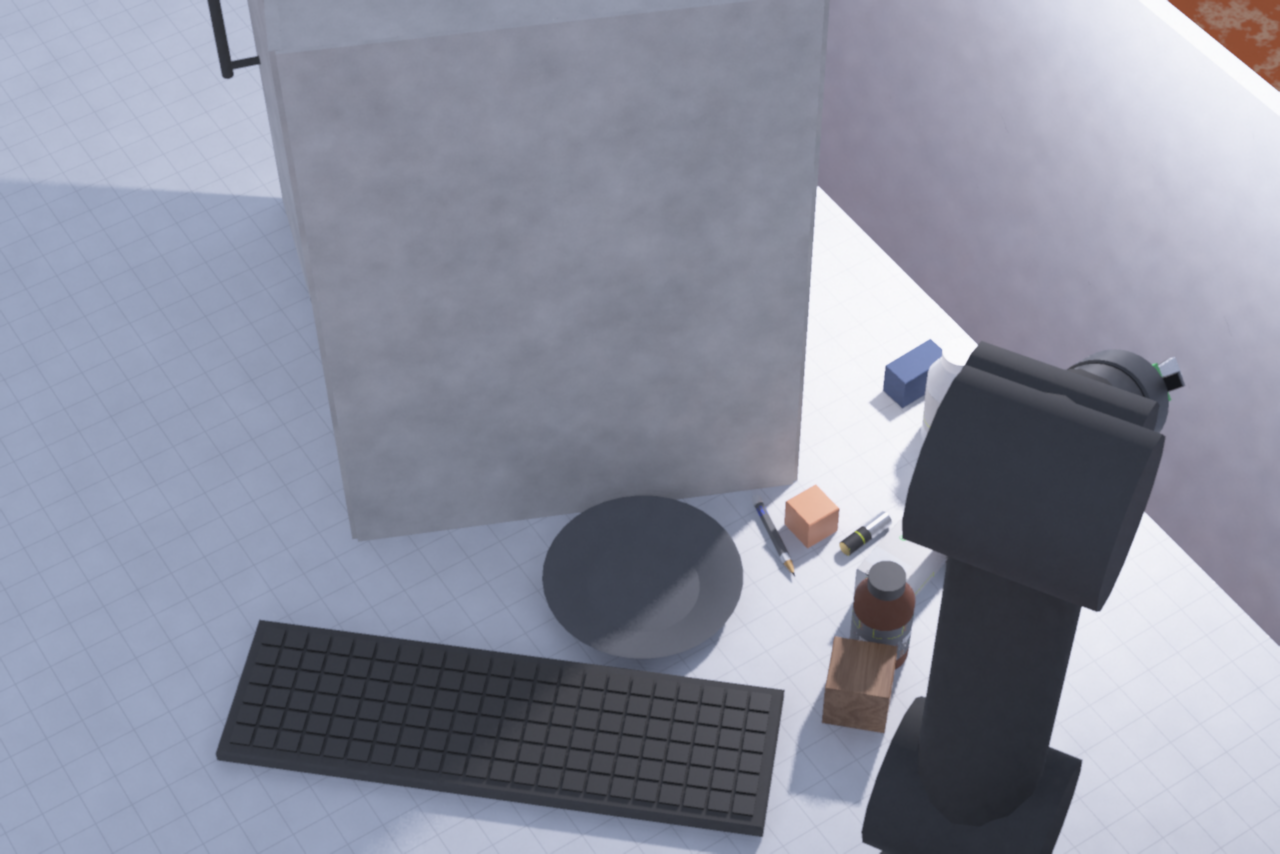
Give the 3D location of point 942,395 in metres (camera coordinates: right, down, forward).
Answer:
(0.256, -0.027, 2.001)

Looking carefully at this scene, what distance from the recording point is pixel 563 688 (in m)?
1.884

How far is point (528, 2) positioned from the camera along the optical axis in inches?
63.56

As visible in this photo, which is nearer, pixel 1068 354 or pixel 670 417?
pixel 670 417

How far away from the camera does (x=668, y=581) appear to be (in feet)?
6.451

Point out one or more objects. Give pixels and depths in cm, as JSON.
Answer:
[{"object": "keyboard", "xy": [506, 727], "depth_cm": 186.1}, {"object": "block", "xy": [910, 373], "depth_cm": 206.9}]

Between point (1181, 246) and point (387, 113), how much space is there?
3.094 feet

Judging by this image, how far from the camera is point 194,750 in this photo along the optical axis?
187.0cm

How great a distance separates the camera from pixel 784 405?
195.2 cm

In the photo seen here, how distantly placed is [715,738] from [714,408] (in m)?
0.274

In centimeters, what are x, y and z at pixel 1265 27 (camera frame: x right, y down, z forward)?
(97.4, -62.2, 367.4)

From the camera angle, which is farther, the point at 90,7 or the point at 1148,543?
the point at 90,7

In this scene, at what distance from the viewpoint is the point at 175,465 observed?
6.746ft

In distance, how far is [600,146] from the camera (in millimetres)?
1695

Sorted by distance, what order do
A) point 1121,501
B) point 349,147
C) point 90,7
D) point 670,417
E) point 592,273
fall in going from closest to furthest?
point 1121,501 → point 349,147 → point 592,273 → point 670,417 → point 90,7

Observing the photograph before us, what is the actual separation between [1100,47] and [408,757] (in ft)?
3.158

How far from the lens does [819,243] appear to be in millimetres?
2220

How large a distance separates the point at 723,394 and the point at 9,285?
28.14 inches
